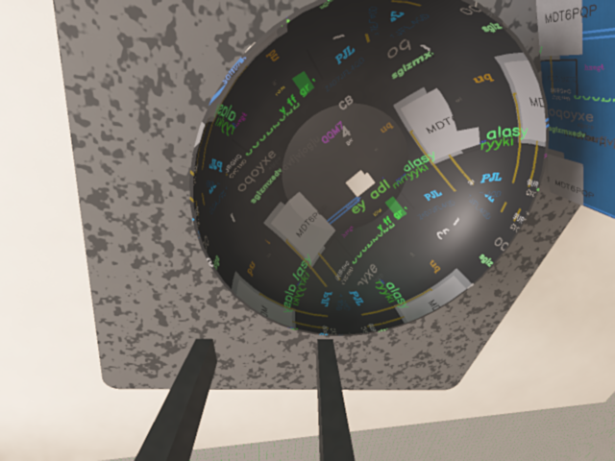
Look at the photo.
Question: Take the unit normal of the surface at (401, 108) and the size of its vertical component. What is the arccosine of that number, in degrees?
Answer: approx. 31°

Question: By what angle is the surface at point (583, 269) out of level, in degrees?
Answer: approx. 0°

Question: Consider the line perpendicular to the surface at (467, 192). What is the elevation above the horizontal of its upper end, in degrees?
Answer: approx. 42°

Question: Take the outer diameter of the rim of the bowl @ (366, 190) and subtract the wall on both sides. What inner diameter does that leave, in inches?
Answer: approx. 5.8 in

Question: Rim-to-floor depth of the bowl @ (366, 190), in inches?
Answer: approx. 1.9 in

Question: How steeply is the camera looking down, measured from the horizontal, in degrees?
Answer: approx. 60°

